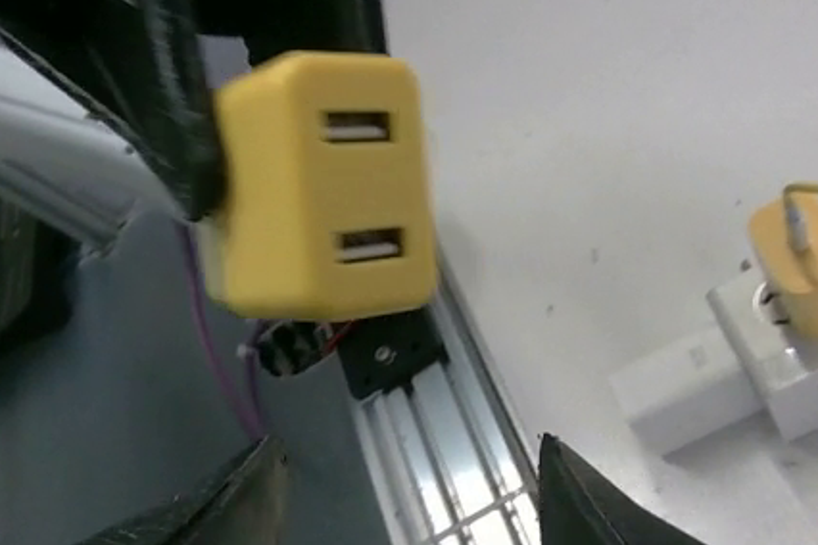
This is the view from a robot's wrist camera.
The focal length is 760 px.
What distance separates the white adapter block at (x=811, y=382) from the camera? I need it in centimetres.
Roughly 30.6cm
In a straight line, how far is the yellow connector at (x=319, y=235) from the fingertips? I need it in centimetres.
Roughly 5.2cm
Tell me whether the white adapter block at (x=811, y=382) sits left of the fingers. Write 1 for yes and 0 for no.
0
